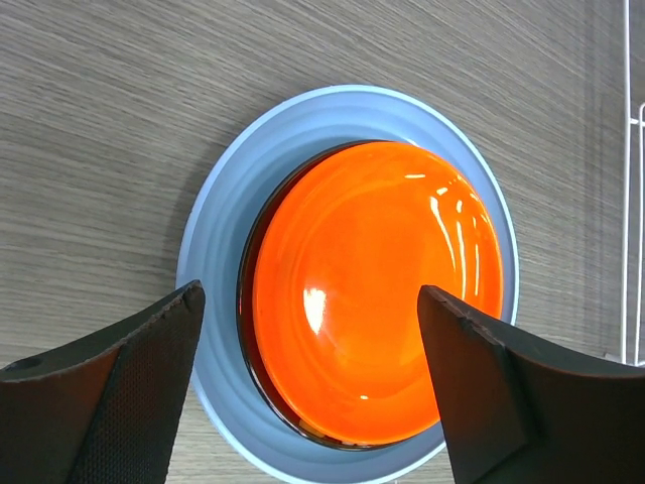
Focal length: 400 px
Q: Tell me whether the light blue plate at (318, 120) needs to go down or up in the image to reach the orange plate at (384, 221).
A: down
Q: which way sideways does the orange plate at (384, 221) need to go in the picture to line up with the gripper?
A: left
Q: Suppose the gripper extends 20 centimetres forward. Do the fingertips end up beyond the point level with the light blue plate at (318, 120)?
A: Yep.
